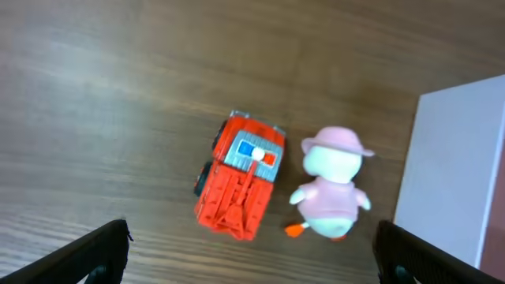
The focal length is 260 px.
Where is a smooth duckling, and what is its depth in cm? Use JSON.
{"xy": [329, 189], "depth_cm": 23.0}
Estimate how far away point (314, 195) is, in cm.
23.1
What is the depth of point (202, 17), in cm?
25.4
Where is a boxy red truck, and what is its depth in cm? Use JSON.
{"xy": [241, 187], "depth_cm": 18.7}
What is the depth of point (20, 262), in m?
0.219
